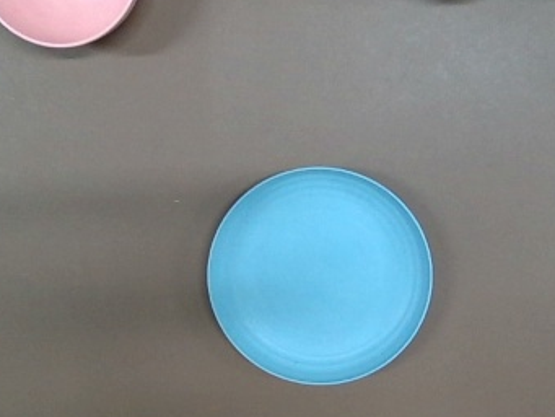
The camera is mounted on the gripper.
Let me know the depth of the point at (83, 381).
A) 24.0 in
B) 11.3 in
A
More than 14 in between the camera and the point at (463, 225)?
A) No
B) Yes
B
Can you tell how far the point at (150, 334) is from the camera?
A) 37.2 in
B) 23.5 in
B
